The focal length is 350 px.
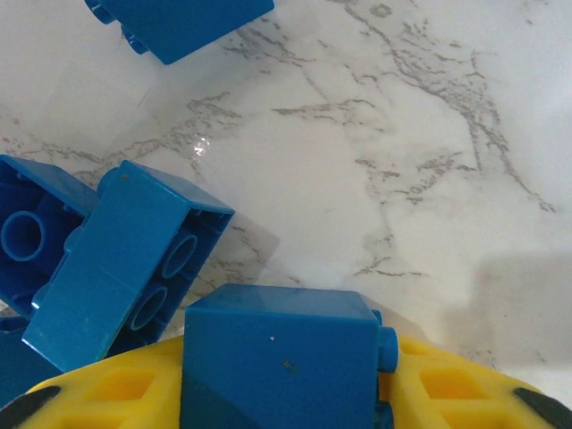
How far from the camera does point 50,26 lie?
11.8cm

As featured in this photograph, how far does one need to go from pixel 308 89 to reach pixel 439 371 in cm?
8.0

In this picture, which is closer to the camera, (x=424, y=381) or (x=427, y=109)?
(x=424, y=381)

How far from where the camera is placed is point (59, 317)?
3.06 inches

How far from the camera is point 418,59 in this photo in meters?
0.10

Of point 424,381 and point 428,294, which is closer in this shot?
point 424,381

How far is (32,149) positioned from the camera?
0.383 feet

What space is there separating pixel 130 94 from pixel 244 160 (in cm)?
4.4

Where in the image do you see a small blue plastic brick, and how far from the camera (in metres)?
(277, 357), 0.069 metres

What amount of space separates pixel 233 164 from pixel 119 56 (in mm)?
53

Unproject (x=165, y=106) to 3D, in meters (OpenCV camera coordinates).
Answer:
(-0.038, -0.035, 0.110)

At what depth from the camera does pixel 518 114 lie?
0.307 feet

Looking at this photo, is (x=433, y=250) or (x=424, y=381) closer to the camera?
(x=424, y=381)

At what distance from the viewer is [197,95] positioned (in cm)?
10.8

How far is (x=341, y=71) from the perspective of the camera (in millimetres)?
102

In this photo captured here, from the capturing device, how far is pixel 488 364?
0.303ft

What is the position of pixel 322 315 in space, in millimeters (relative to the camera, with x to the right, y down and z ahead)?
(7, 20, 70)

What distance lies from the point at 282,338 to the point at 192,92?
79 mm
